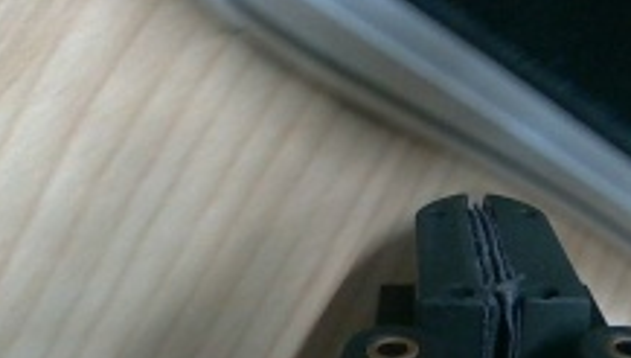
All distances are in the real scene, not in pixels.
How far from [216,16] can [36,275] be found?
0.198ft

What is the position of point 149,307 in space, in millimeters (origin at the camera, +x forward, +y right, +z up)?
(112, -28, -22)

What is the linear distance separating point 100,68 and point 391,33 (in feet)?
0.201

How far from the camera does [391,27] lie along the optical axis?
10.2cm

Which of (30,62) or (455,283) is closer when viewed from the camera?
(455,283)

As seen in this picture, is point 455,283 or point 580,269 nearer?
point 455,283

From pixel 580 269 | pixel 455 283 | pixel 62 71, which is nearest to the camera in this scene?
pixel 455 283

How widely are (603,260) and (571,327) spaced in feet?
0.136

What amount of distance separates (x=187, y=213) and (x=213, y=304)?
18 millimetres

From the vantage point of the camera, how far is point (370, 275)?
112mm

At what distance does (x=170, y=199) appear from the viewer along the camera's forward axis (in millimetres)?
120

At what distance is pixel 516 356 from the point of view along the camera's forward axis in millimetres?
74

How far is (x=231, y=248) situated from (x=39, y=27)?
6.1cm

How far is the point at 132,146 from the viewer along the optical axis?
0.125m

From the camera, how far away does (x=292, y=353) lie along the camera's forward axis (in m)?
0.107

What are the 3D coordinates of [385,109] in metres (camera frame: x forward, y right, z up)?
(0.123, 0.014, 0.013)

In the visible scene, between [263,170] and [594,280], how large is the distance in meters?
0.064

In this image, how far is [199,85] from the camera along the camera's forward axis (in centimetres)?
12.9

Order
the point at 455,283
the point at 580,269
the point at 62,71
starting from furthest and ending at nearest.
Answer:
the point at 62,71 > the point at 580,269 > the point at 455,283

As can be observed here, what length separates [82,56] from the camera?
5.26 inches

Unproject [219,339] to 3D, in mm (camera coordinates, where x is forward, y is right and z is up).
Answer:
(109, -16, -27)

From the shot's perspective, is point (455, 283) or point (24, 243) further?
point (24, 243)

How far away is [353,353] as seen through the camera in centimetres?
7.0
